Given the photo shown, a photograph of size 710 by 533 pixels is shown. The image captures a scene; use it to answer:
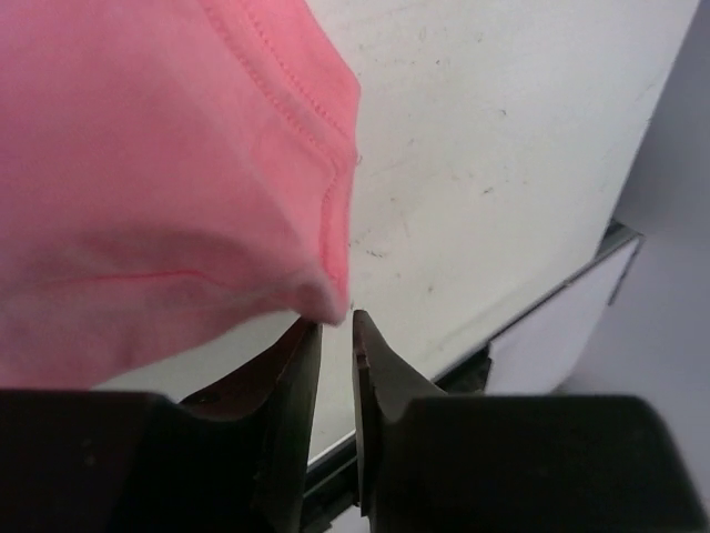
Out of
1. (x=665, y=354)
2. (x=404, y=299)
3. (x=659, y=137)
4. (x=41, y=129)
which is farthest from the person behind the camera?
(x=665, y=354)

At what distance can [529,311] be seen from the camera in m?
0.327

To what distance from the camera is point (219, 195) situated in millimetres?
121

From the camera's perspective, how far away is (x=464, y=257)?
8.77 inches

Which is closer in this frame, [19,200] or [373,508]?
[373,508]

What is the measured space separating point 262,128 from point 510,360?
1.007 ft

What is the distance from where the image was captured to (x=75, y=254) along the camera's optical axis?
0.369 feet

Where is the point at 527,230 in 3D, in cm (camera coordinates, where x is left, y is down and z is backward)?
(-9.9, -2.5, -25.0)

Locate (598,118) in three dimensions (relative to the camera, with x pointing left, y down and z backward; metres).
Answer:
(-0.129, -0.082, -0.228)

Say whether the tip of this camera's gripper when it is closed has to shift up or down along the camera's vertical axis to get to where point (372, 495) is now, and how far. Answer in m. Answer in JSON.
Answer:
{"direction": "down", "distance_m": 0.017}

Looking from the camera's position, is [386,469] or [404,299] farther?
[404,299]

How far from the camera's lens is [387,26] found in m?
0.124

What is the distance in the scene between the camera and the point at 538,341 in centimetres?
37.6

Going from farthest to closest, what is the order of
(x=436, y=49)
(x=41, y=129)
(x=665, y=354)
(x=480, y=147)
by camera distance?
(x=665, y=354) > (x=480, y=147) > (x=436, y=49) > (x=41, y=129)

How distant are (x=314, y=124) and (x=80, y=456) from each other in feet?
0.351

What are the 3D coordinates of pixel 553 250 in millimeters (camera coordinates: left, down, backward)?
(-133, -15, -290)

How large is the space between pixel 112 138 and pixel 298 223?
0.180ft

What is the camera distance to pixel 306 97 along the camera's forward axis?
118 mm

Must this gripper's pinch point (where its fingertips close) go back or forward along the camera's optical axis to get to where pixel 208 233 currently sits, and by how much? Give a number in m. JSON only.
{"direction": "back", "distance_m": 0.025}

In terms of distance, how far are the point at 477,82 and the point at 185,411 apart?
0.158m

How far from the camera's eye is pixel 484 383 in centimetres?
33.7

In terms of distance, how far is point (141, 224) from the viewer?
116 mm

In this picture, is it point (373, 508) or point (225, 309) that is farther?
point (225, 309)

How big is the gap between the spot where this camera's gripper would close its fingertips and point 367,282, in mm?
40

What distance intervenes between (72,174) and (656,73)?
28.6cm

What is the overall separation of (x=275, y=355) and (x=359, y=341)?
0.024 m

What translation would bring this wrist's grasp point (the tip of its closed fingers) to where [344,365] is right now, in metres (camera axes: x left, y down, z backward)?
(-0.001, 0.028, -0.062)
